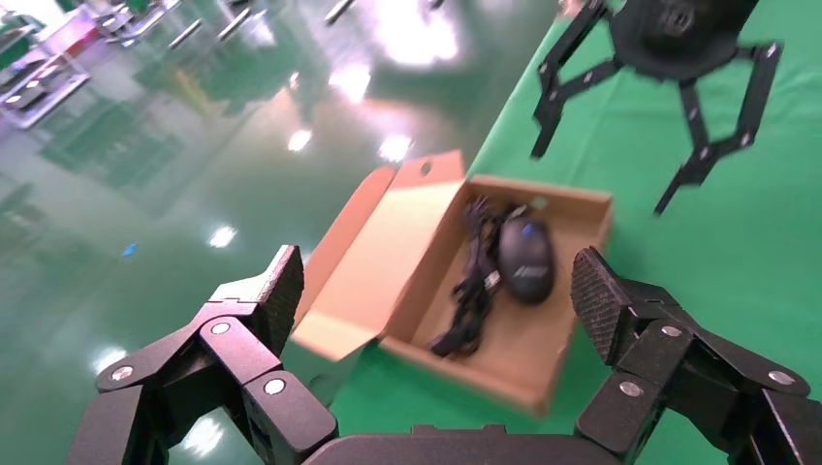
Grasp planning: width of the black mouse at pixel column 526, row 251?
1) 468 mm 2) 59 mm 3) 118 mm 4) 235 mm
2
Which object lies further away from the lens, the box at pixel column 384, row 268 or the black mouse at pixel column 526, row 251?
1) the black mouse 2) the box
2
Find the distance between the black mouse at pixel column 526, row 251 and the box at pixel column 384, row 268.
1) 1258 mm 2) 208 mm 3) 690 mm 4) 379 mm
2
